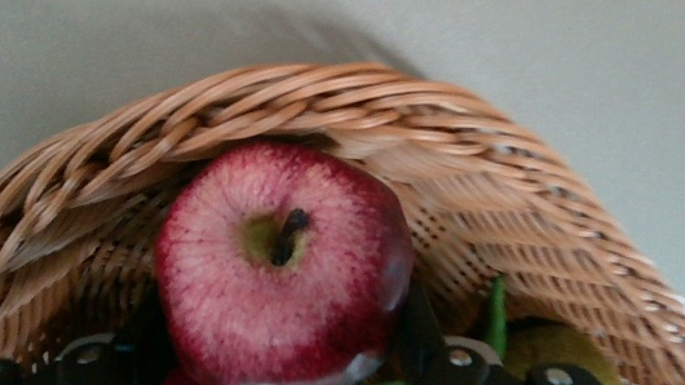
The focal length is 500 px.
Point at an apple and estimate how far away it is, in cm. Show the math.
Pixel: (284, 249)
Opposite edges: (156, 239), (396, 314)
Size in pixels = sqrt((396 - 156)^2 + (314 - 239)^2) = 251 px
Real size: about 6.5 cm
Depth = focal length * real size / size in pixels = 500 * 6.5 / 251 = 12.9 cm
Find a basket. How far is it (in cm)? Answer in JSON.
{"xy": [29, 277], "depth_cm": 14.6}
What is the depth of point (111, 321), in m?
0.196
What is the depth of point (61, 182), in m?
0.120
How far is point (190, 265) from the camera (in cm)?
12.6
